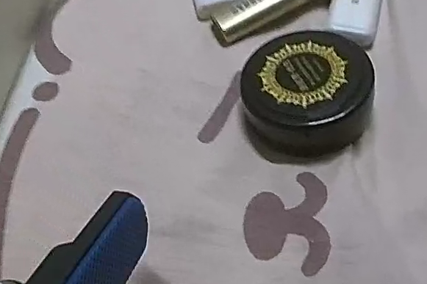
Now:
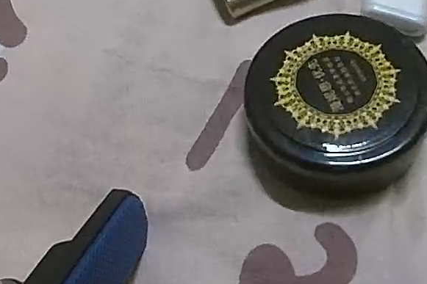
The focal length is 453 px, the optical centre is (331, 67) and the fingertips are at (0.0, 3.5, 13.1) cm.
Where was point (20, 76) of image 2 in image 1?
[69, 93]
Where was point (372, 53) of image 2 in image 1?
[328, 52]
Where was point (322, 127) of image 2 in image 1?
[294, 101]
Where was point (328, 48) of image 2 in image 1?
[297, 52]
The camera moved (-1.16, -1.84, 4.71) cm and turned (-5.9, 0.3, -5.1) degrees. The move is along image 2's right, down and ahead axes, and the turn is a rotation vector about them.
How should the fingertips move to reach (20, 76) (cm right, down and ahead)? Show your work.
Same point in image 1: (69, 93)
Lens distortion: noticeable, but triangulation still works here
With the camera's turn undone = (69, 93) rotated by (5.9, -0.3, 5.1) degrees = (66, 23)
Disparity in y = 23 - 76 = -53 px
Pixels from centre = 23 - 67 = -44 px
Depth = (focal length * move down - pixels from centre * move ahead) / disparity = (453 * (-1.84) - (-44) * 4.71) / (-53) = (-833.52 - (-207.24)) / (-53) = -626.28 / (-53) = 11.8 cm
Right of the camera: about -9.7 cm
Down from the camera: about 0.3 cm
Offset = (right, down, depth) - fingertips = (-9.7, 0.3, 11.8) - (0.0, 3.5, 13.1) = (-9.7, -3.2, -1.3) cm
Between the fingers? no
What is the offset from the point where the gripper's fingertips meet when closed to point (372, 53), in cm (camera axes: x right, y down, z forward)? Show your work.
Same point in image 1: (328, 52)
Lens distortion: small
With the camera's turn undone = (328, 52) rotated by (5.9, -0.3, 5.1) degrees = (329, 5)
Disparity in y = 5 - 53 = -48 px
Pixels from centre = 5 - 67 = -62 px
Depth = (focal length * move down - pixels from centre * move ahead) / disparity = (453 * (-1.84) - (-62) * 4.71) / (-48) = (-833.52 - (-292.02)) / (-48) = -541.5 / (-48) = 11.3 cm
Right of the camera = (x - centre x) * depth / focal length = (372 - 331) * 11.3 / 453 = 1.0 cm
Down from the camera = (y - centre y) * depth / focal length = (53 - 67) * 11.3 / 453 = -0.3 cm
Offset = (right, down, depth) - fingertips = (1.0, -0.3, 11.3) - (0.0, 3.5, 13.1) = (1.0, -3.8, -1.8) cm
Between the fingers? no
